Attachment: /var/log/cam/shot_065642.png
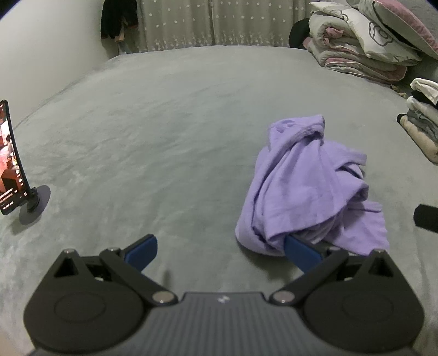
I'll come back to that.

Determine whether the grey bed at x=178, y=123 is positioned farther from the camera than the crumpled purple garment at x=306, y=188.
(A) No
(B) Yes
B
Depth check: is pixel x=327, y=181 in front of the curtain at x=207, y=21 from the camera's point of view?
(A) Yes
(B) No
A
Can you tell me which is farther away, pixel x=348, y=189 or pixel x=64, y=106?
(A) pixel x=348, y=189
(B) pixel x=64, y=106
B
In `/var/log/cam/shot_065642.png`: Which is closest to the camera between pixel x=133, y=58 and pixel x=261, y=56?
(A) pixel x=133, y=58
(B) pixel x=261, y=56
B
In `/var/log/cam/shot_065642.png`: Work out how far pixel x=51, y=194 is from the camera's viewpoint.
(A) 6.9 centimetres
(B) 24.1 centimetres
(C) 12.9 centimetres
B
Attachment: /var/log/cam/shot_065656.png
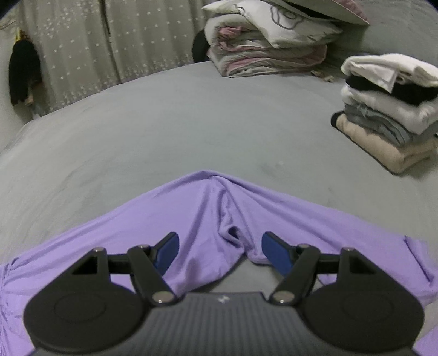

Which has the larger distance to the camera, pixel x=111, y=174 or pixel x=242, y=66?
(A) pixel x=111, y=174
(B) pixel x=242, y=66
B
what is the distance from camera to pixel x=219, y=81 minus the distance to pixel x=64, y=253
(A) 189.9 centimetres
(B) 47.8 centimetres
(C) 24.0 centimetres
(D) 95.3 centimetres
B
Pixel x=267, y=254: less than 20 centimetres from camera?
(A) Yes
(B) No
A
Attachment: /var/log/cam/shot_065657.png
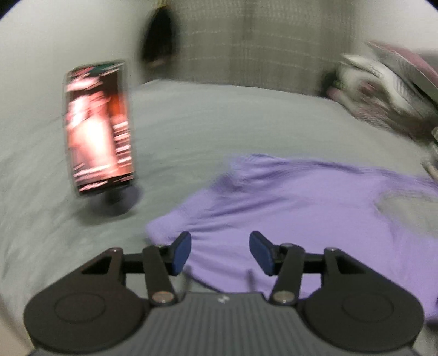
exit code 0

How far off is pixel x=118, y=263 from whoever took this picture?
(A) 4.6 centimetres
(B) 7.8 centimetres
B
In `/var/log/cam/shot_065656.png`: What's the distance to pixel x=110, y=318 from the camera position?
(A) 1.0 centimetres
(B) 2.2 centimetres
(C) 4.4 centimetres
C
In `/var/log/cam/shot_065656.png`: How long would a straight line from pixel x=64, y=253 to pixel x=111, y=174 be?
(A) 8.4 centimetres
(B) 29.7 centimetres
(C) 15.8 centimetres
C
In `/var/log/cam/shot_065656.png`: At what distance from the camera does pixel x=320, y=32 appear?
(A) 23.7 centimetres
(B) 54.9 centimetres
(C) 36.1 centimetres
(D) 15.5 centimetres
B
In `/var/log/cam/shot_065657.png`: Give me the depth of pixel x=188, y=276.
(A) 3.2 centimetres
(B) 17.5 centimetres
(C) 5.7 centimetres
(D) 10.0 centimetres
B
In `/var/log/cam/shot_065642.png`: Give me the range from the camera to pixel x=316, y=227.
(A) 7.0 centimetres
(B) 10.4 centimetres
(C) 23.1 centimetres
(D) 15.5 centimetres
D
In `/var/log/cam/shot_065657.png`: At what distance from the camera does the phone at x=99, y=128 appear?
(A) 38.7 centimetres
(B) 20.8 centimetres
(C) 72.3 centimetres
B
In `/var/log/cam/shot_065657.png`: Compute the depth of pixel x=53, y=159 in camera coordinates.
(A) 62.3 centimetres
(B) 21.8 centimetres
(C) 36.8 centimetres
C
